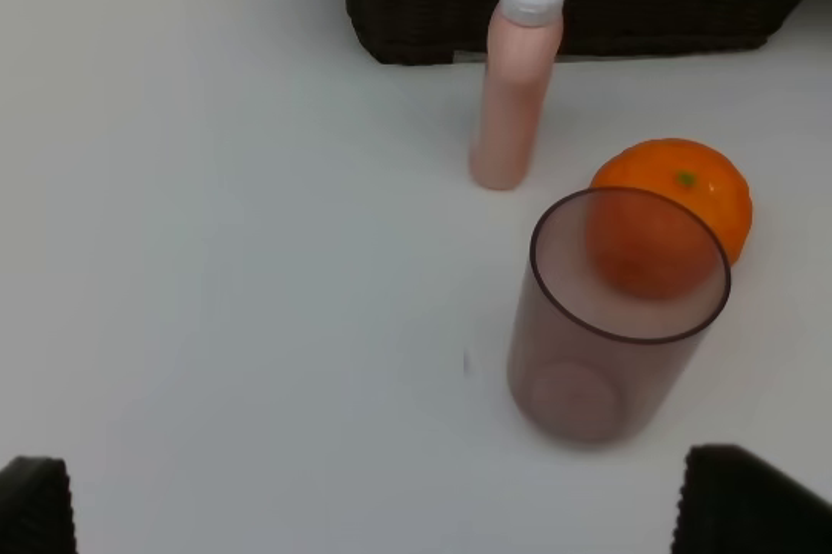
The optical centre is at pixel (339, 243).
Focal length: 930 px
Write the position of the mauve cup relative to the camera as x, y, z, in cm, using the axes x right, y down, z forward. (11.6, 1.9, 37.9)
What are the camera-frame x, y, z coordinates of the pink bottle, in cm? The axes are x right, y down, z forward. (8.3, -9.8, 41.1)
